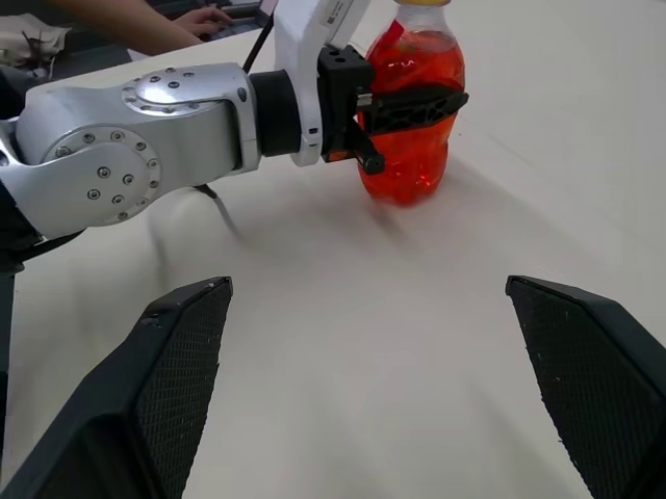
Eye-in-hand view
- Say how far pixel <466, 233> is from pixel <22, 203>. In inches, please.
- Straight line: 9.9 inches.
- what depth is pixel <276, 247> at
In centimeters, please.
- The camera is 28.7 centimeters from pixel <276, 247>.
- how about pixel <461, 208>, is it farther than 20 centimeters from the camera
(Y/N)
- Y
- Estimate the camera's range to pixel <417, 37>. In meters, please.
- 0.236 meters.
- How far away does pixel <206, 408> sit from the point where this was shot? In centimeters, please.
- About 8.5 centimeters from the camera.
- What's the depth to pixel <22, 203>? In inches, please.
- Close to 7.2 inches.
